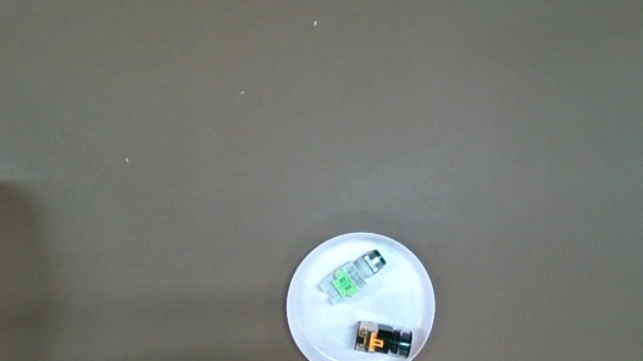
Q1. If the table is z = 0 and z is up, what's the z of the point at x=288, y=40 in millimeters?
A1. Measured up from the table, the point at x=288, y=40 is at 0 millimeters.

